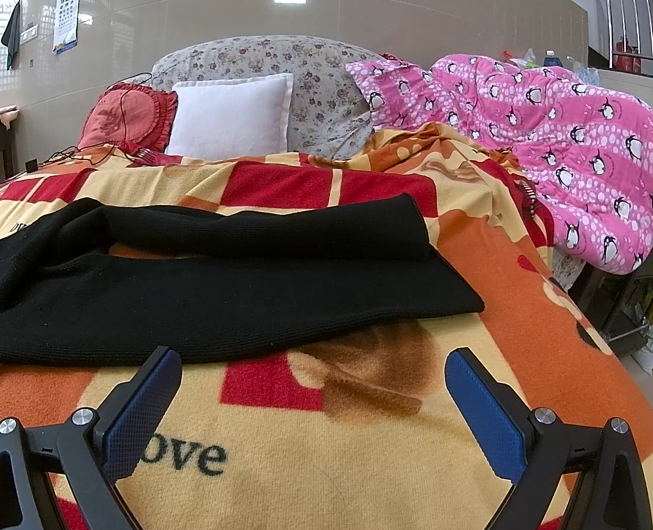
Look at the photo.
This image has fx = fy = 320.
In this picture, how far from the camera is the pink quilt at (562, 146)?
60.3 centimetres
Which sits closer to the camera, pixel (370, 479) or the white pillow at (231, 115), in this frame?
Pixel (370, 479)
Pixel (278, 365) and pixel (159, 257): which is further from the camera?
Pixel (159, 257)
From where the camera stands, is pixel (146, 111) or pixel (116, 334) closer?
Pixel (116, 334)
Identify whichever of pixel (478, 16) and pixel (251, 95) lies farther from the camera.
Pixel (478, 16)
